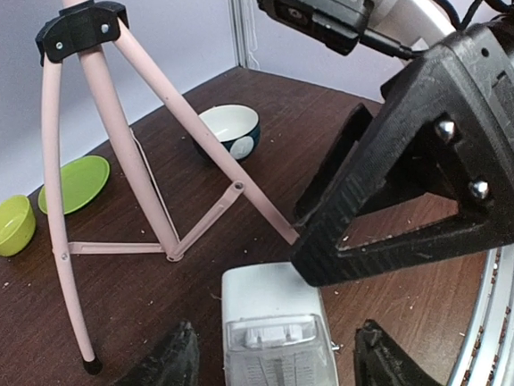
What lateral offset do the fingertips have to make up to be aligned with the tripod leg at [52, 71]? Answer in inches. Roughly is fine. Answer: Left by 6 inches.
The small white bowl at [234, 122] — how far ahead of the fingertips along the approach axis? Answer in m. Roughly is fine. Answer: 0.43 metres.
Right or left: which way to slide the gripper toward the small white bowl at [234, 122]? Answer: Left.
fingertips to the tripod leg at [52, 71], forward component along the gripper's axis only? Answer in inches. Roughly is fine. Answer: 4 inches.
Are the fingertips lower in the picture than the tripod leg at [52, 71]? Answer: Yes.
